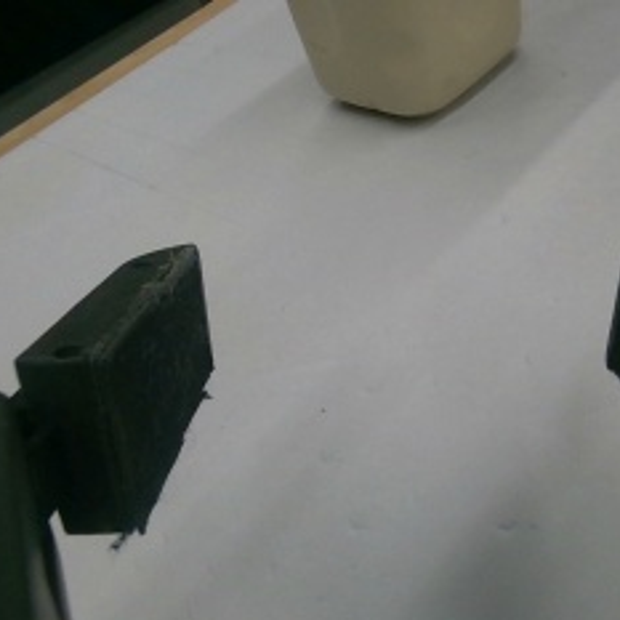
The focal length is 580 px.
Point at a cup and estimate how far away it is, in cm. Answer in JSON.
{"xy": [411, 51], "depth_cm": 22.6}
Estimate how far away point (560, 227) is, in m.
0.191
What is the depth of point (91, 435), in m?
0.074
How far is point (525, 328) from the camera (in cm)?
16.7
